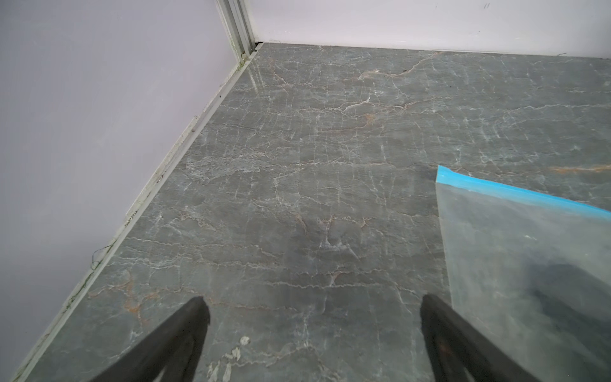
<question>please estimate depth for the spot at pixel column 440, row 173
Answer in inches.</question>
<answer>8.7 inches.</answer>
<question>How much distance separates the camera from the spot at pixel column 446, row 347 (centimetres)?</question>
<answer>7.8 centimetres.</answer>
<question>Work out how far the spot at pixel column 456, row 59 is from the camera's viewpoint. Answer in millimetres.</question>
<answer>313 millimetres.</answer>
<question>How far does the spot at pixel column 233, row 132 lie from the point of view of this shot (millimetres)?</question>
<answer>288 millimetres.</answer>
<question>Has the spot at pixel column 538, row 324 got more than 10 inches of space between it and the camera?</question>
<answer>No.</answer>
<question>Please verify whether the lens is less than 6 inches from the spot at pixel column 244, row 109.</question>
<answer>No.</answer>
